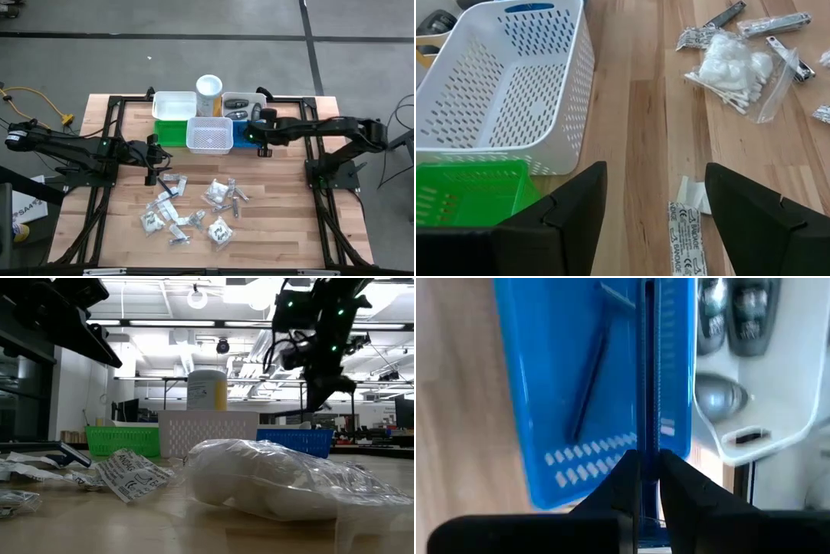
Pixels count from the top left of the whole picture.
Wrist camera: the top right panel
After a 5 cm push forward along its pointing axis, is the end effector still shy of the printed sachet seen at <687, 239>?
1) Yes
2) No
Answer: 1
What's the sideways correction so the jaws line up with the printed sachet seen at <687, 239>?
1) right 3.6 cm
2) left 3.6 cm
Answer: 1
